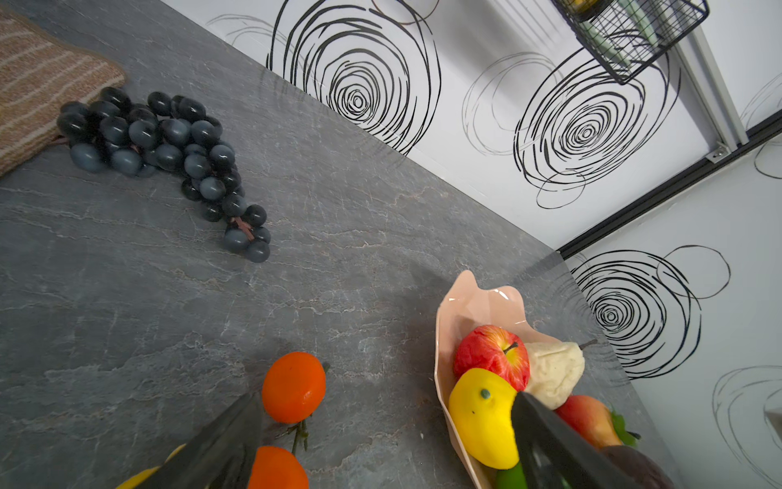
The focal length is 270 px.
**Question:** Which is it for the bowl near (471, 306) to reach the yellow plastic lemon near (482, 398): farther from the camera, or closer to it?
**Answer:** closer

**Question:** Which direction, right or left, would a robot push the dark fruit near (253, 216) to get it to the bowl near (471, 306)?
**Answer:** right

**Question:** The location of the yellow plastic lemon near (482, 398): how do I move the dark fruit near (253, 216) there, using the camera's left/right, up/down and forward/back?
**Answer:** right: 19.0 centimetres, down: 13.2 centimetres and back: 3.3 centimetres

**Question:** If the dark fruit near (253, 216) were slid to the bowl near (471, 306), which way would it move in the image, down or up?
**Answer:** down

